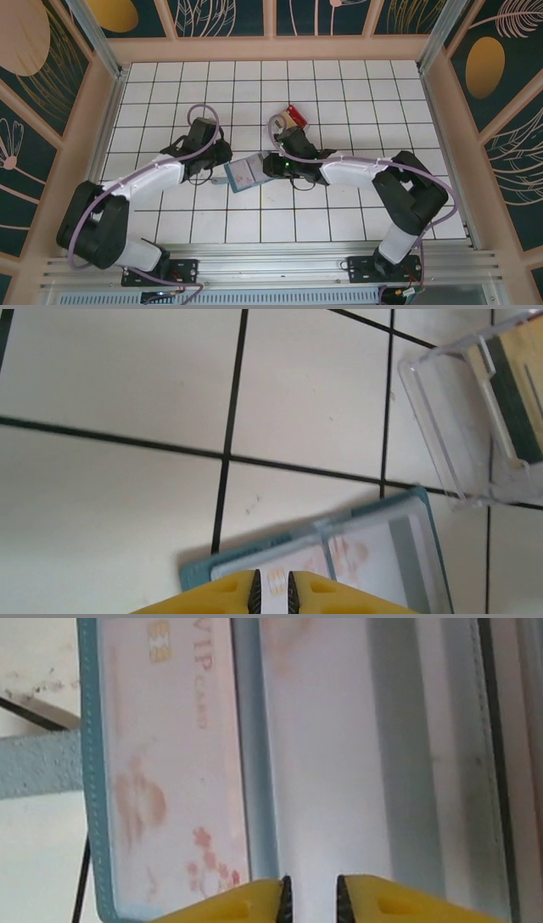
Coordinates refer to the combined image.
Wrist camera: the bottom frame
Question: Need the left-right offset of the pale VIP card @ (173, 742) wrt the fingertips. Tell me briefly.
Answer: Probably 38mm to the left.

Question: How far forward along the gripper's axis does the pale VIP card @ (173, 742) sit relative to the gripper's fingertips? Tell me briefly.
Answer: 74mm or so.

